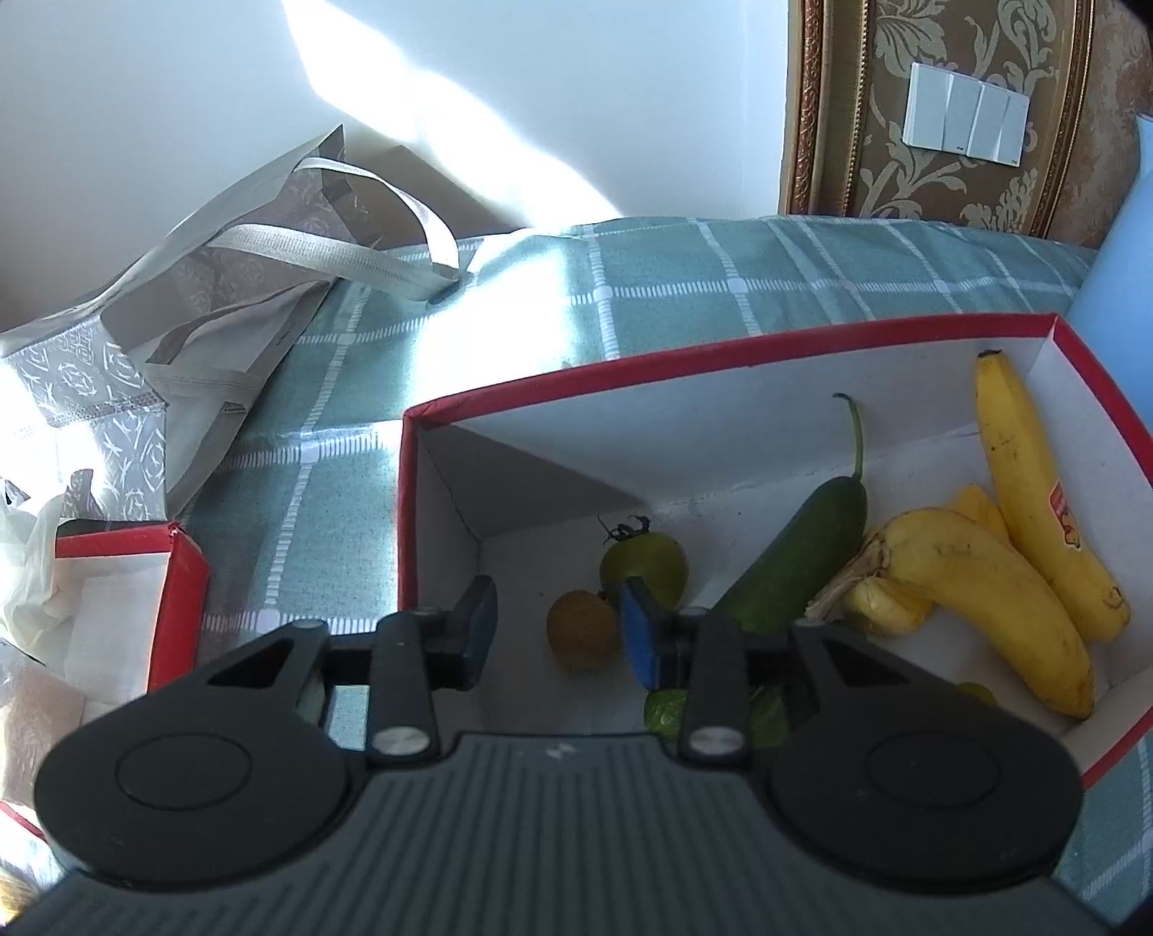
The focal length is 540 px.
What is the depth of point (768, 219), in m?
0.395
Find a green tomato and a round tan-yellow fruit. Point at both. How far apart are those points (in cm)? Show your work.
Green tomato: at (654, 557), depth ≈ 19.8 cm
Round tan-yellow fruit: at (582, 628), depth ≈ 19.3 cm
Offset in the image plane ≈ 3.8 cm
Depth offset = 19.8 - 19.3 = 0.5 cm
Straight-line distance = √(offset in the image plane² + depth offset²) = √(3.8² + 0.5²) = 3.8 cm
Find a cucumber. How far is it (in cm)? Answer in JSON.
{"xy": [822, 534], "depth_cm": 19.1}
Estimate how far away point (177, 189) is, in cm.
45.5
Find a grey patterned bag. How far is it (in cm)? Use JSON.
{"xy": [130, 391], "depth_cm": 22.3}
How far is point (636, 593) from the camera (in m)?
0.120
